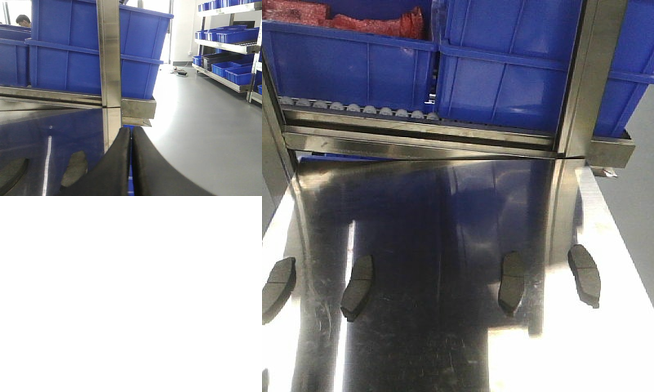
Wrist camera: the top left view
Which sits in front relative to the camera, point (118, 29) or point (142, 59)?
point (118, 29)
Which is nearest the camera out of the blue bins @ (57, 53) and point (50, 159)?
point (50, 159)
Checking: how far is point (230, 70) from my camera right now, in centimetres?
320.1 centimeters
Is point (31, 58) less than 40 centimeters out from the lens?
nope
